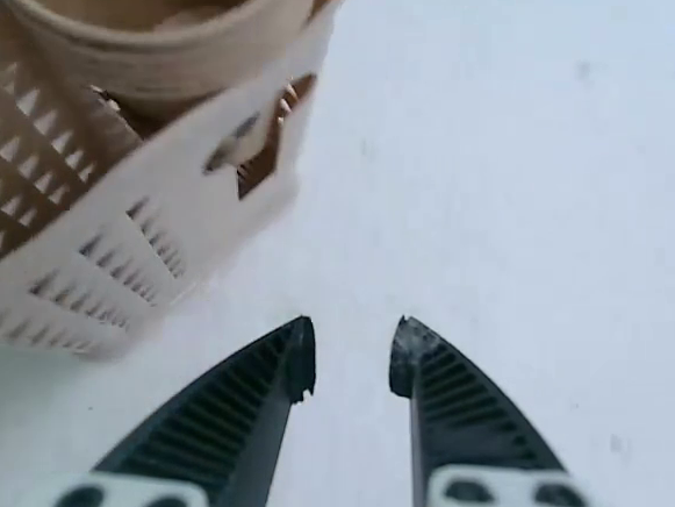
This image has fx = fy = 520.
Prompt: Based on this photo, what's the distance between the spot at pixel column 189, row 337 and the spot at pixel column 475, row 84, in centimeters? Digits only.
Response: 21.6

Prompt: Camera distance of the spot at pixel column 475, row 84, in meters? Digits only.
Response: 0.311

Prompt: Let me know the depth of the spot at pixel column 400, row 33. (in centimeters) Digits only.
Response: 31.1

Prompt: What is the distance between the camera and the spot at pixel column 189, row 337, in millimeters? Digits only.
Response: 263

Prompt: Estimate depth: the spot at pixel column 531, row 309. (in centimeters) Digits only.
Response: 28.9

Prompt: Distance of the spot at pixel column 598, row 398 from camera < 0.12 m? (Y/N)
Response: N

